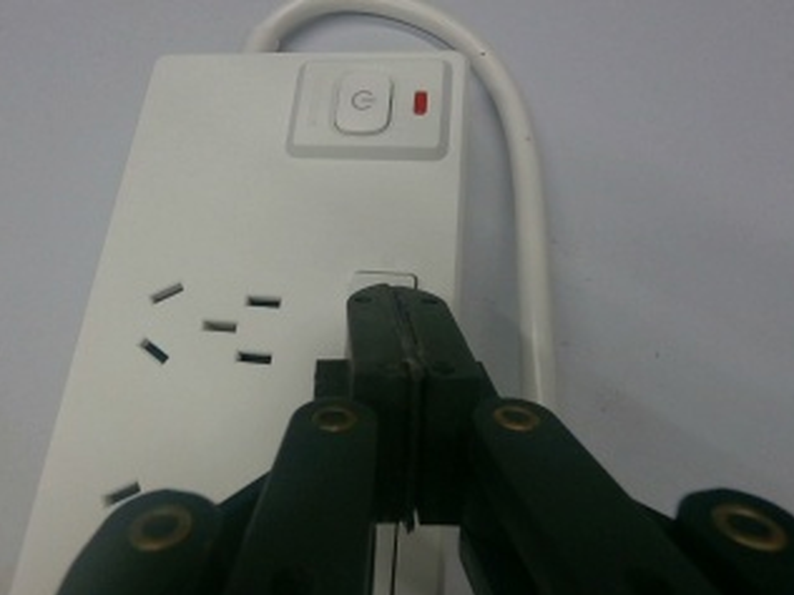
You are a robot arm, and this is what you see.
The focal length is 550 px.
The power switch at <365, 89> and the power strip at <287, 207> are 3.5 cm apart.
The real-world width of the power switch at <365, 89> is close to 1.3 cm.
